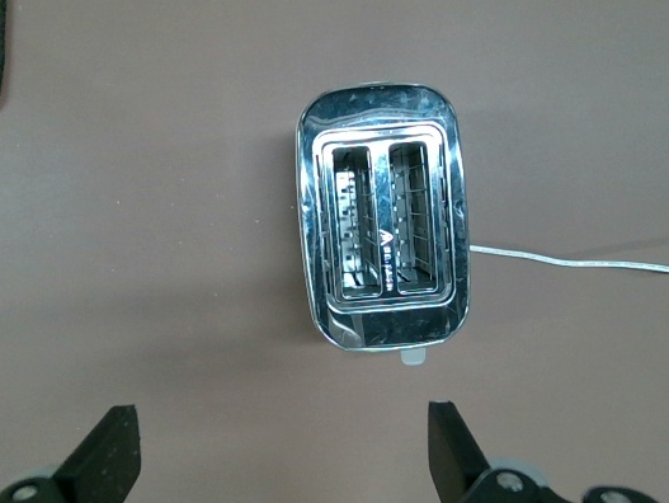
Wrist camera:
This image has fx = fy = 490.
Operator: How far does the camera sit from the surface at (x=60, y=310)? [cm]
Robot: 63.3 cm.
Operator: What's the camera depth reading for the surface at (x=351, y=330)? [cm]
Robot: 46.6 cm.
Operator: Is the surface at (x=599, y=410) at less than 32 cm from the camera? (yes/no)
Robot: No.
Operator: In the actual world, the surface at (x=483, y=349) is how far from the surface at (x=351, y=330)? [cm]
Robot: 26.9 cm.
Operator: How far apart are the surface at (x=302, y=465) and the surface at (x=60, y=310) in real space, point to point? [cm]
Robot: 38.2 cm.
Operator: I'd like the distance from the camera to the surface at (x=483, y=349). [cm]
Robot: 65.8 cm.
